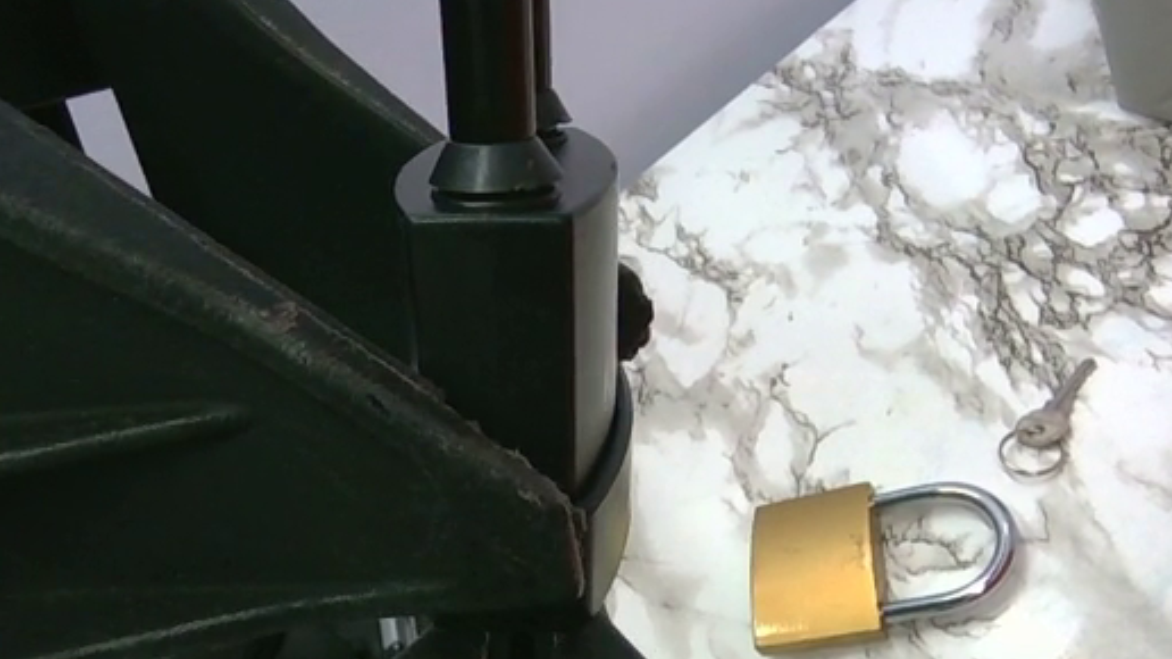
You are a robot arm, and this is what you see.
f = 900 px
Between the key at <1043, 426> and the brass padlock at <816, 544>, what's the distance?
9.8 cm
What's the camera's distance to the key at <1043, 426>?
34.4 cm
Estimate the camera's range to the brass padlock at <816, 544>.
35.5 cm
